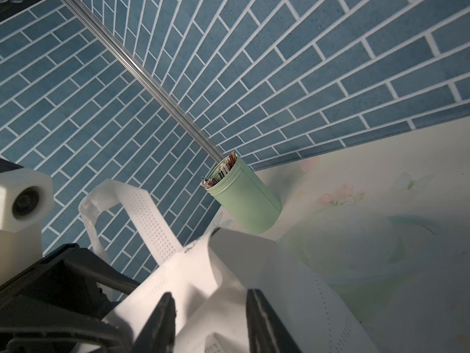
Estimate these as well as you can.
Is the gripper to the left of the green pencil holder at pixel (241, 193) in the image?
yes
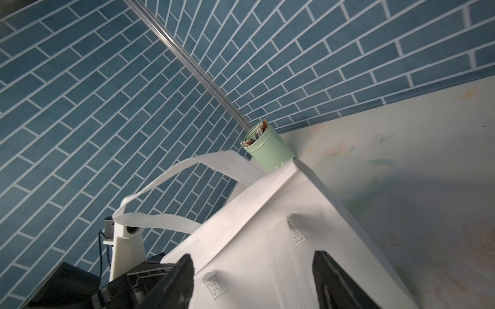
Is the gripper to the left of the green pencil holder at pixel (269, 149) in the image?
yes
